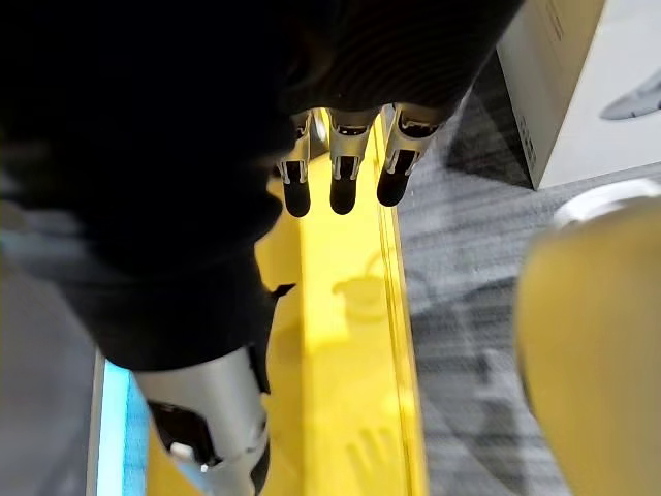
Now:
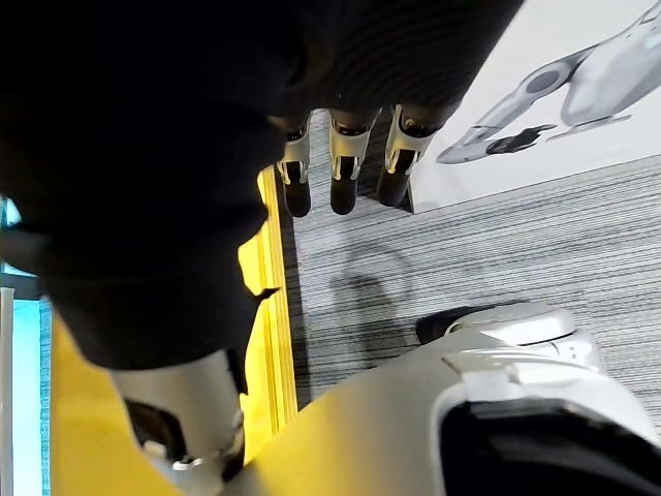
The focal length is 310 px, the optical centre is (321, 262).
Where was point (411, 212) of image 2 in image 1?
[531, 188]
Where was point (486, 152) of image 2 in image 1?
[657, 106]
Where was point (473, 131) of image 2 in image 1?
[657, 76]
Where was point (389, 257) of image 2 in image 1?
[506, 239]
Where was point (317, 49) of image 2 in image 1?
on the gripper
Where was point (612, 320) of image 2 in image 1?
out of view
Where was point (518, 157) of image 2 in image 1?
out of view
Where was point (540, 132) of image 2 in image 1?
out of view
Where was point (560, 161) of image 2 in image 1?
out of view
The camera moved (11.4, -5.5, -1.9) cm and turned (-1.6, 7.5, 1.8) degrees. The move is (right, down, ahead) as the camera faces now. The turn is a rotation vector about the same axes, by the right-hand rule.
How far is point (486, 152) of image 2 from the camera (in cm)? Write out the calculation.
Match in image 1: (657, 106)
Lens distortion: too large to triangulate
Estimated depth ≈ 39.0 cm
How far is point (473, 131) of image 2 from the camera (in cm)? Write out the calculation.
Match in image 1: (657, 76)
Lens distortion: too large to triangulate
Estimated depth ≈ 34.1 cm
